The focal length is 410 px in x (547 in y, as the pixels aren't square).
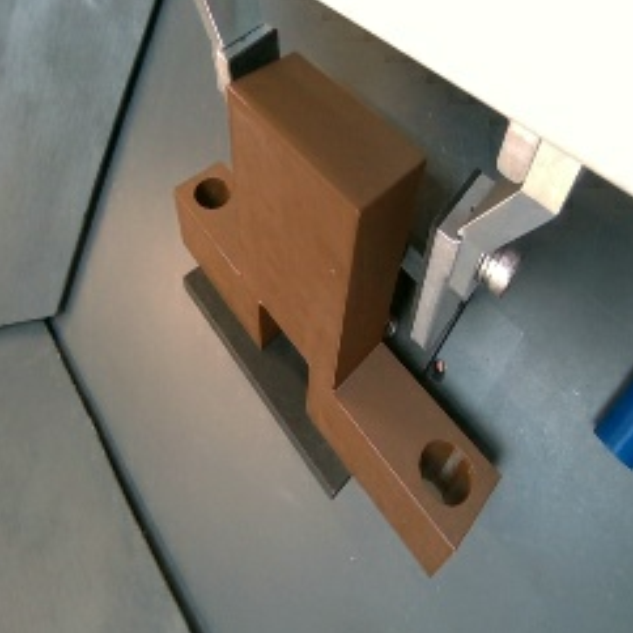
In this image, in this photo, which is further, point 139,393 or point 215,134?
point 139,393

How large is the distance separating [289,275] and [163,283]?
0.169 meters

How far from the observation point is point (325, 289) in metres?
0.136

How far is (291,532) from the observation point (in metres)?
0.232

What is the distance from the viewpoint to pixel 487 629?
17.9cm

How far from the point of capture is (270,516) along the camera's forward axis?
0.239 m

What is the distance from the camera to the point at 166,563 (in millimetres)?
286

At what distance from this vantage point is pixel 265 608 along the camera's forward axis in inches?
9.49

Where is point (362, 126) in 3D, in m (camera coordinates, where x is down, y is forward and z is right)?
(-0.045, 0.128, 0.014)

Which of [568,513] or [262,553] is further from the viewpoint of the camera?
[262,553]

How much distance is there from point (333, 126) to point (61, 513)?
0.295 m

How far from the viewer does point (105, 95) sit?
0.985ft

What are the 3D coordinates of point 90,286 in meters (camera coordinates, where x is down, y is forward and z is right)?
(-0.019, 0.336, -0.188)

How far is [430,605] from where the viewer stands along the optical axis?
0.191 meters

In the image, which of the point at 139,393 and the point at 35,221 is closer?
the point at 139,393

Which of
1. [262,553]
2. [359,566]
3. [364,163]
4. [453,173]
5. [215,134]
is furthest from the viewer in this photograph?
[215,134]

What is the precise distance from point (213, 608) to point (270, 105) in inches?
9.43

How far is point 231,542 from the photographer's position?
25.5cm

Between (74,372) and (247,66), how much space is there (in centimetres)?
29.6

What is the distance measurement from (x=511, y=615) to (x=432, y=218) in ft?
0.444

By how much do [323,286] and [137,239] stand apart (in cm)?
22.0

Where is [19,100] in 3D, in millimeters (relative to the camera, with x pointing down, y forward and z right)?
(-119, 296, -219)

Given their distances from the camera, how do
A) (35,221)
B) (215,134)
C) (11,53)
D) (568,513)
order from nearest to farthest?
(568,513) → (215,134) → (11,53) → (35,221)
